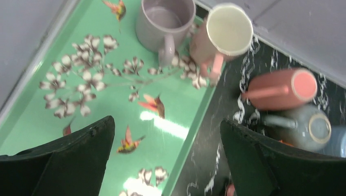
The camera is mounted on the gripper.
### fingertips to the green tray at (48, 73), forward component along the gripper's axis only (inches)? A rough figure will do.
6in

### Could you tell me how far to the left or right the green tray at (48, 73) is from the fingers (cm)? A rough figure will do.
21cm to the left

